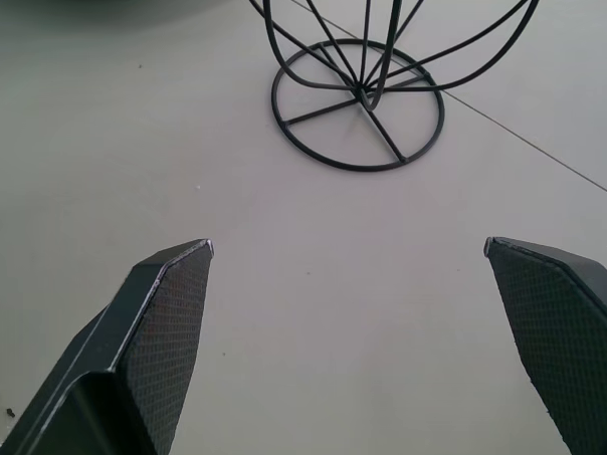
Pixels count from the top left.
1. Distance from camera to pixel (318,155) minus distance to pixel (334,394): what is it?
Something like 7.3 cm.
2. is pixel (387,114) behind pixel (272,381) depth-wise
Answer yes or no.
yes
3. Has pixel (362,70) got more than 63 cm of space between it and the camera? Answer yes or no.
no
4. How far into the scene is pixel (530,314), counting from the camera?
Its depth is about 8.4 cm.
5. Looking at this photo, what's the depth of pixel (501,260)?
Roughly 9.7 cm.
